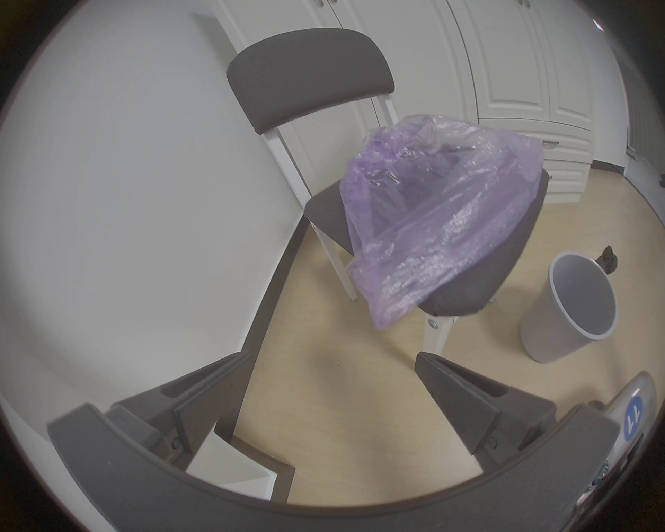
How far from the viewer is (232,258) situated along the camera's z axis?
0.637m

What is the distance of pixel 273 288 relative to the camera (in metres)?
0.828

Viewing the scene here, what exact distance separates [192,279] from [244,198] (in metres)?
0.416

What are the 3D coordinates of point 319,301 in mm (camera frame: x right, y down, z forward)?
(-54, 144, 753)

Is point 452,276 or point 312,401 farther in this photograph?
point 312,401

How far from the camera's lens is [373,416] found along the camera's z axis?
39.7cm

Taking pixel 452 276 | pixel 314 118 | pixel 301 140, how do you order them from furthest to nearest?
pixel 301 140
pixel 314 118
pixel 452 276

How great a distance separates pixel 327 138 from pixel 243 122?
1.537 ft

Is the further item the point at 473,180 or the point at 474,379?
the point at 473,180

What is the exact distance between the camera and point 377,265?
13.6 centimetres

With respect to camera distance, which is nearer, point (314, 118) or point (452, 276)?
point (452, 276)

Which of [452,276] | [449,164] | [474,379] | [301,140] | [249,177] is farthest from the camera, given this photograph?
[249,177]

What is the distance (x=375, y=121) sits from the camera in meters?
0.560

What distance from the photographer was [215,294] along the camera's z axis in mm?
552

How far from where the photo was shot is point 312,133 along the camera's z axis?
635mm

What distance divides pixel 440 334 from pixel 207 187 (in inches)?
30.69

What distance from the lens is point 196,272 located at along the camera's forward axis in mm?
494

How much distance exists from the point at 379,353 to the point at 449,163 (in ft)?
1.709

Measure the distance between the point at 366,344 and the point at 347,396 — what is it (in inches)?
6.87

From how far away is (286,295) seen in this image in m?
0.853

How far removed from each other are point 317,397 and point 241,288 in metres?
0.483

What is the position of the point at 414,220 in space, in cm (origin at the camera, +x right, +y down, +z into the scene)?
(6.9, -3.9, 14.0)

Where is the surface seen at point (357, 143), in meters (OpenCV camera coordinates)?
(0.103, -0.507, 0.644)
